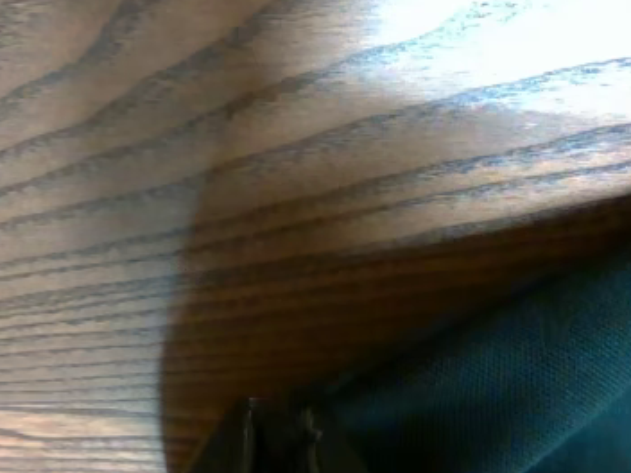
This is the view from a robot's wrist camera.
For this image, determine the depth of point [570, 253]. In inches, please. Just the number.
5.7
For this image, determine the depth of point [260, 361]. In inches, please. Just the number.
6.5
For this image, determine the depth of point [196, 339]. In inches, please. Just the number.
6.4
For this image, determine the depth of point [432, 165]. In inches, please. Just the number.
5.3
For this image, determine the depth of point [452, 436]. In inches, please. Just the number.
6.0
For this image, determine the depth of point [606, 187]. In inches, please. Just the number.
5.4
